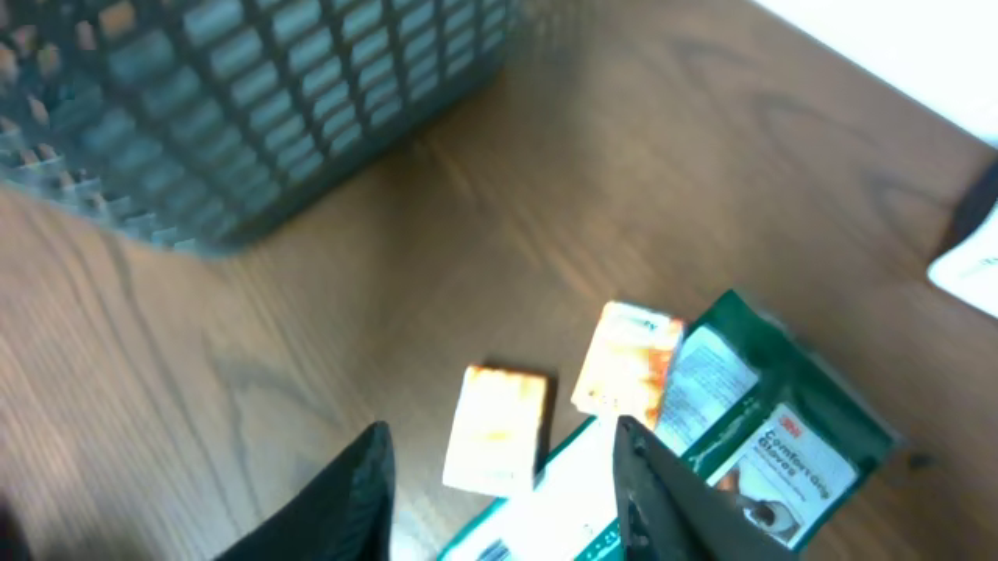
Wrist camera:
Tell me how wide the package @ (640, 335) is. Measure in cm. 5 cm wide.
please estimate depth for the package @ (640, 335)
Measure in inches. About 13 in from the camera.
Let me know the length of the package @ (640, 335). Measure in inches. It's 3 in long.
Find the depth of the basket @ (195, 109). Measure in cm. It's roughly 26 cm from the lens.
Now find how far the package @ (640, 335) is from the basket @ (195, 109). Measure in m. I'd say 0.29 m.
